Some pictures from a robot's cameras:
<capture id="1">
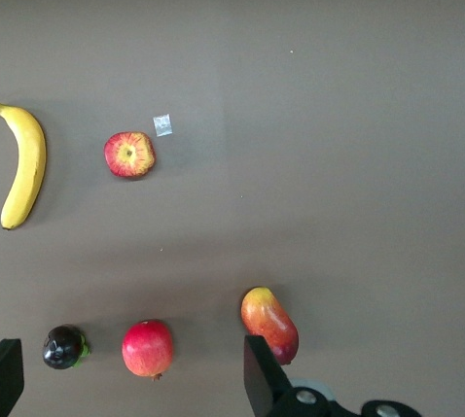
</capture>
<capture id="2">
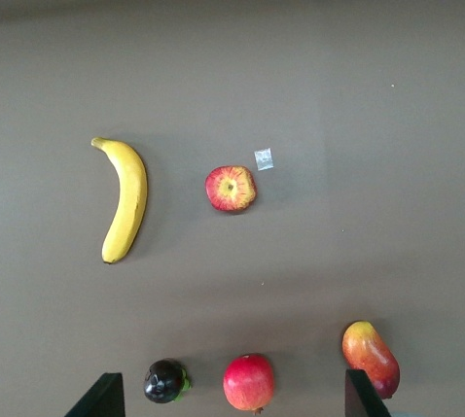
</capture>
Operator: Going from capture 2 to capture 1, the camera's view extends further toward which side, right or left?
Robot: Right
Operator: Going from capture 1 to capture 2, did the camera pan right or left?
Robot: Left
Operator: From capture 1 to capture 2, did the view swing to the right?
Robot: No
